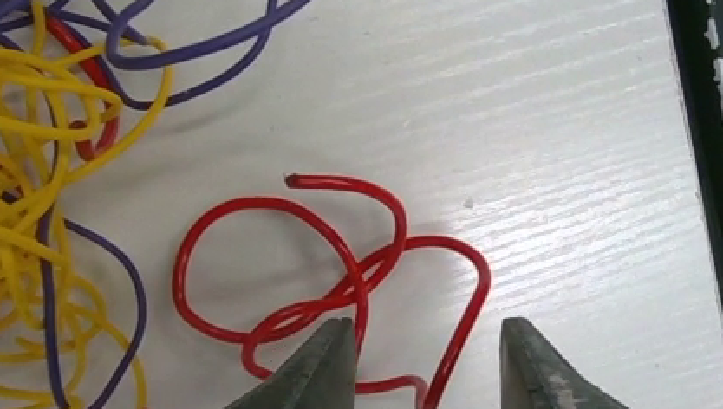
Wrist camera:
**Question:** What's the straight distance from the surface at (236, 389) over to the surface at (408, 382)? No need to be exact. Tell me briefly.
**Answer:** Roughly 4 centimetres in a straight line.

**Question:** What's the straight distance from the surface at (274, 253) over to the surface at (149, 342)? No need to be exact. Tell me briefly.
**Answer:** Roughly 4 centimetres in a straight line.

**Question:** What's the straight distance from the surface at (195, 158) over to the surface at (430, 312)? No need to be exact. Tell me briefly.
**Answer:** Roughly 7 centimetres in a straight line.

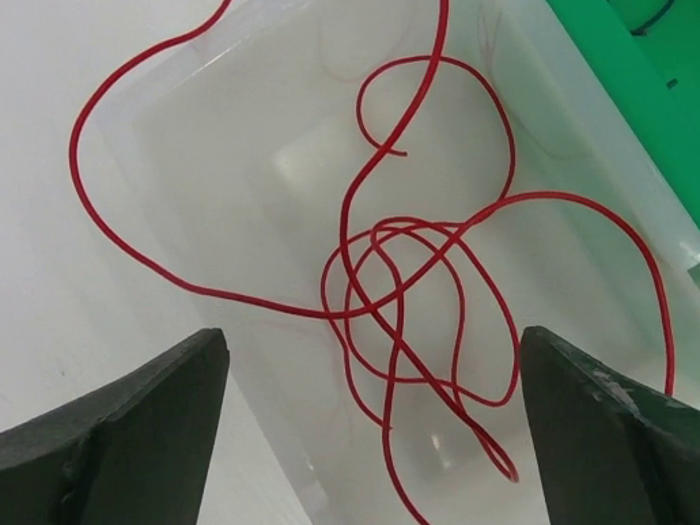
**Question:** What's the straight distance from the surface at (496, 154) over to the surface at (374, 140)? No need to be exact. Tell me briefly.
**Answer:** Roughly 5 centimetres in a straight line.

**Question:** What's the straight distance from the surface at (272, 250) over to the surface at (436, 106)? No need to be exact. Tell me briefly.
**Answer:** Roughly 9 centimetres in a straight line.

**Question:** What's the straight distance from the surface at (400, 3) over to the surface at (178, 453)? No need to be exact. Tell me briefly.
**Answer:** Roughly 15 centimetres in a straight line.

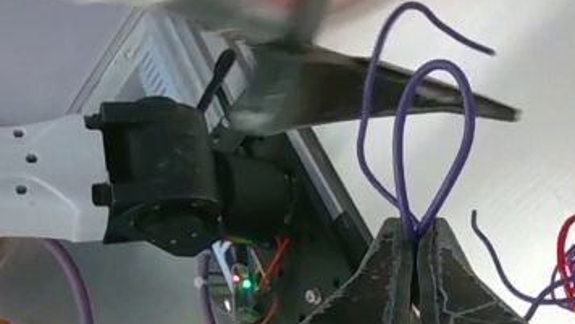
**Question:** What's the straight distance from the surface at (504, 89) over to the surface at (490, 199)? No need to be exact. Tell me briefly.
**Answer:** Roughly 7 centimetres in a straight line.

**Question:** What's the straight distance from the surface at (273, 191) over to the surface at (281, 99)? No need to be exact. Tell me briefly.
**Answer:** Roughly 33 centimetres in a straight line.

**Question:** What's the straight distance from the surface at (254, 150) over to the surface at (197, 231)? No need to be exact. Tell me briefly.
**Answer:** Roughly 13 centimetres in a straight line.

